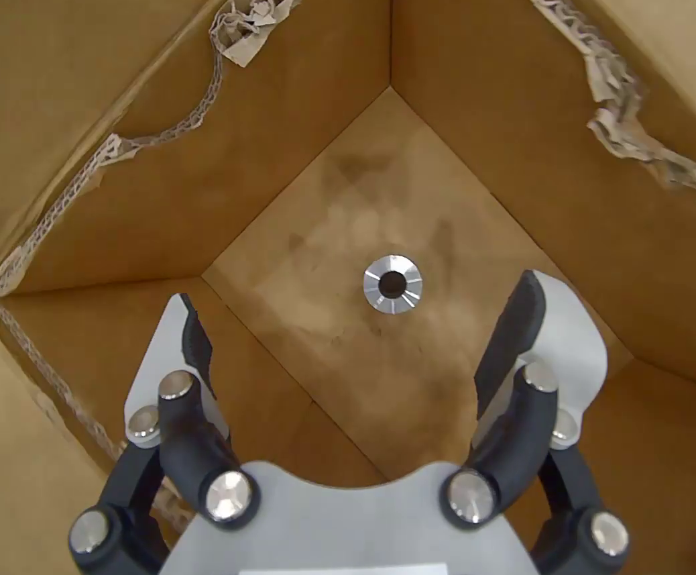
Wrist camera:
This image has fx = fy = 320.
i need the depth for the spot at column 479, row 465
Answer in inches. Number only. 2.5
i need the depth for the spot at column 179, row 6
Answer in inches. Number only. 3.8
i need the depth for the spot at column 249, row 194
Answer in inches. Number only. 8.9
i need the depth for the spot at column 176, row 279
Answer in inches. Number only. 9.6
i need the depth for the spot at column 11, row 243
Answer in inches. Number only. 4.9
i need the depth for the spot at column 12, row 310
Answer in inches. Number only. 5.2
